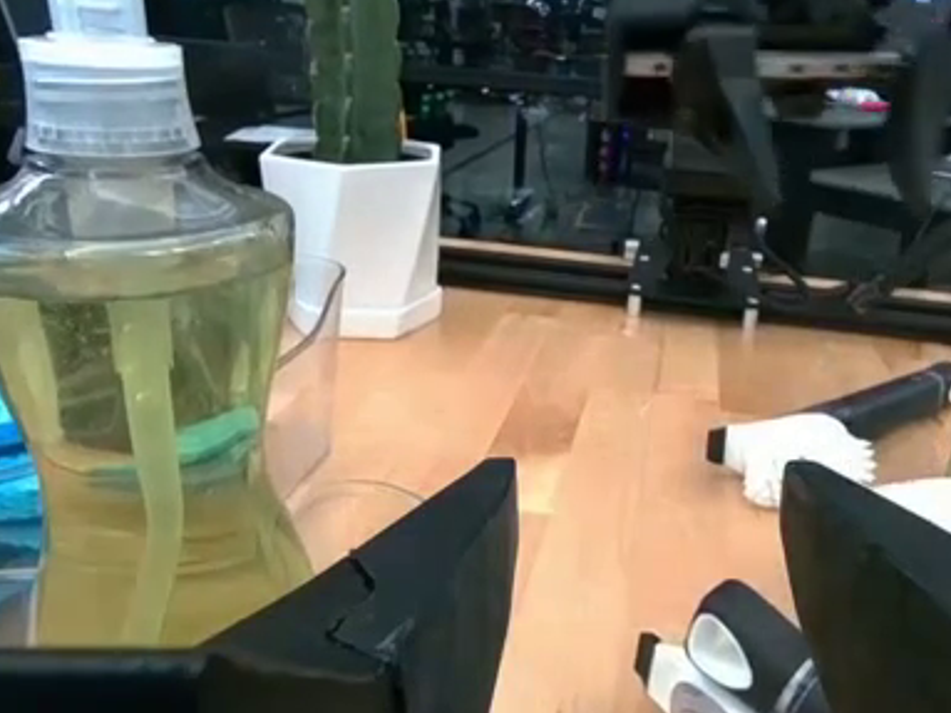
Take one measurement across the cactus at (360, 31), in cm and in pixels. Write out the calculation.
Actual span ≈ 6.1 cm
Opposite edges: (310, 34), (397, 30)
Apparent span = sqrt((397 - 310)^2 + (34 - 30)^2) = 87 px
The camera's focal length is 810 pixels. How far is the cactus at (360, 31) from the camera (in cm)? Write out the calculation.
Distance from the camera = focal length * actual span / apparent span = 810 * 6.1 / 87 = 56.8 cm
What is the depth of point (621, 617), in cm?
35.5
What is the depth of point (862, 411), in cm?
52.3
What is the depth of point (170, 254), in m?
0.148
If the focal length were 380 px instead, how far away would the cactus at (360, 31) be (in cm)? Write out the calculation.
Distance from the camera = focal length * actual span / apparent span = 380 * 6.1 / 87 = 26.6 cm
